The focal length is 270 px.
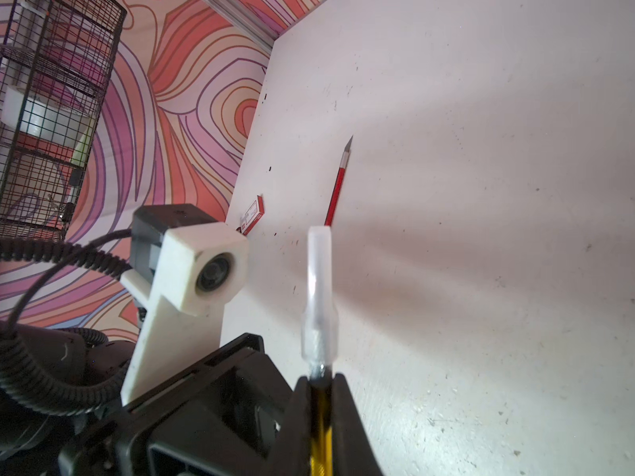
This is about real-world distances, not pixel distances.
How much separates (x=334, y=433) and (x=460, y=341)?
0.594 feet

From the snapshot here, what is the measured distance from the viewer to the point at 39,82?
0.408 meters

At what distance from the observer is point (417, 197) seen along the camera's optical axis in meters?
0.264

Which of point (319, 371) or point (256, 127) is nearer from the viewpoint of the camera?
point (319, 371)

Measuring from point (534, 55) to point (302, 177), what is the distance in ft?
0.980

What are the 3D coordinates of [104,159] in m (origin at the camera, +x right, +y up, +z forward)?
(-0.419, 0.144, 0.536)

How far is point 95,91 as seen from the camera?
44.1 centimetres

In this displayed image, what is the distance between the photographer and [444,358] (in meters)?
0.214

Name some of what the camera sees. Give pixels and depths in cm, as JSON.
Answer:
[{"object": "bare red knife", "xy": [337, 185], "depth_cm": 35.2}, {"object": "gold knife", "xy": [321, 428], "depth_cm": 6.9}]

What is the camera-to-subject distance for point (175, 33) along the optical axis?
566 millimetres

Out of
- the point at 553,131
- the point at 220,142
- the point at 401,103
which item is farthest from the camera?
the point at 220,142

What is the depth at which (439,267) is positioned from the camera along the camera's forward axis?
23.3 centimetres

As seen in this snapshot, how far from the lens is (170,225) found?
0.116 meters

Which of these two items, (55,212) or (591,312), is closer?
(591,312)

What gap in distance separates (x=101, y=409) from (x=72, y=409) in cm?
1.2

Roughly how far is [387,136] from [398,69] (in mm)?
82

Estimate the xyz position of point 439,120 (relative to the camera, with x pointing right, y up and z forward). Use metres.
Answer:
(0.122, 0.110, 0.264)

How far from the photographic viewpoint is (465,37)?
0.859 feet
